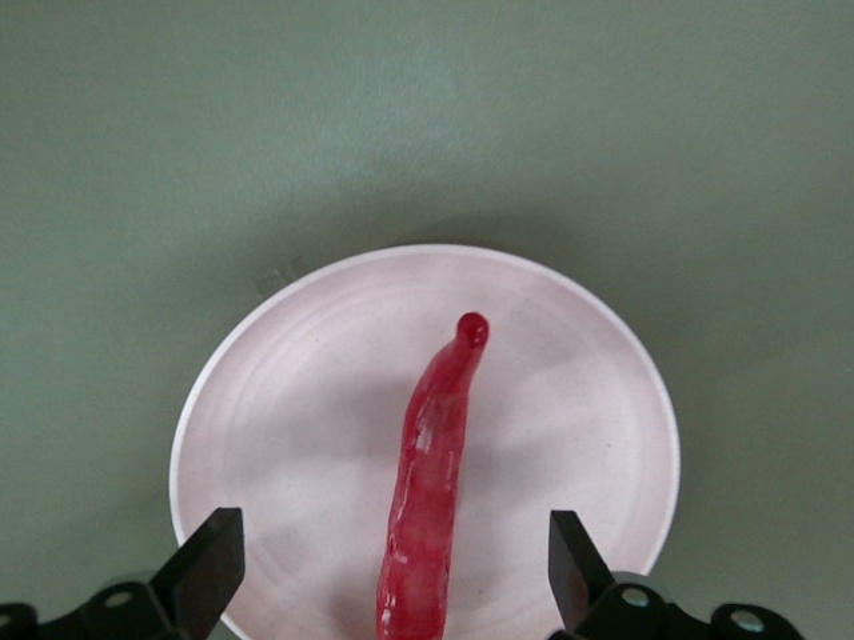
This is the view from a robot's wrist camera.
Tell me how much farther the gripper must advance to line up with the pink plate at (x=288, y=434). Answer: 4.8 centimeters
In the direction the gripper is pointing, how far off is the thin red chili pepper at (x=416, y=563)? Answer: 4.0 centimeters
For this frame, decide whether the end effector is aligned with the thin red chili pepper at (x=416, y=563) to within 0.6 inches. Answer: no
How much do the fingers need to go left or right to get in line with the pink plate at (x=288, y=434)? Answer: left: 4.8 centimeters
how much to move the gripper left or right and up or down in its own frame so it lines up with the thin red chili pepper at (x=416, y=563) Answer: right: 0.5 centimeters, down: 3.7 centimeters
